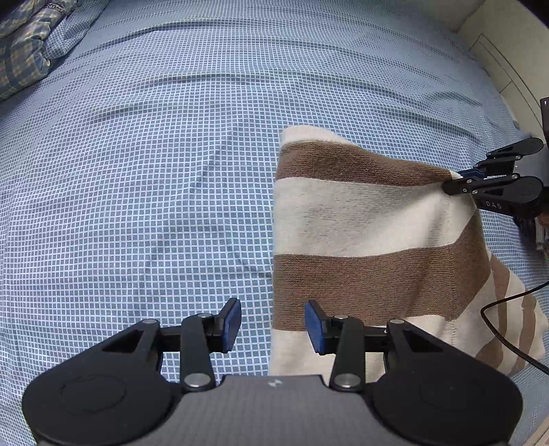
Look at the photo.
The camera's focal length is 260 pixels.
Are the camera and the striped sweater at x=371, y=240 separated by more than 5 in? Yes
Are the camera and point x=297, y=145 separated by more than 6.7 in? Yes
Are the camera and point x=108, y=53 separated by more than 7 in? Yes
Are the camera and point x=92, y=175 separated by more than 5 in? Yes
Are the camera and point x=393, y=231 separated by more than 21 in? No
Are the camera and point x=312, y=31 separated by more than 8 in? Yes
